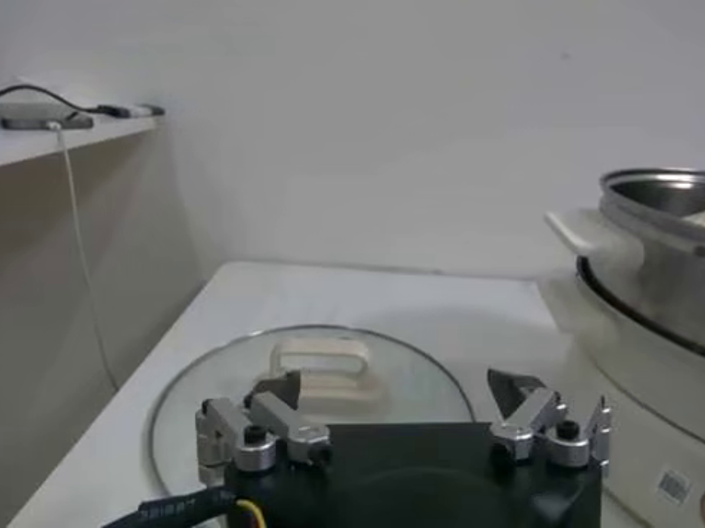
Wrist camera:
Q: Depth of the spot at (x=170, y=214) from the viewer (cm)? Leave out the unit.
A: 74
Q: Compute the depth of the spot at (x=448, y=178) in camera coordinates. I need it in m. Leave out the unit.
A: 0.69
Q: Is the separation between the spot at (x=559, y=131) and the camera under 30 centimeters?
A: no
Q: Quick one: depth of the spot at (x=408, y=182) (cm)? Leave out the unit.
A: 69
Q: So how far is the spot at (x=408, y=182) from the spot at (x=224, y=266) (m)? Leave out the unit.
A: 0.30
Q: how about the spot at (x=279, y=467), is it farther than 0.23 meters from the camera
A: no
